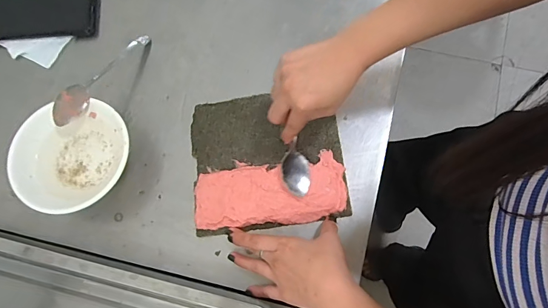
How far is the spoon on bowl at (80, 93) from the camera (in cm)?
48.5
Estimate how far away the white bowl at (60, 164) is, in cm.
45.8
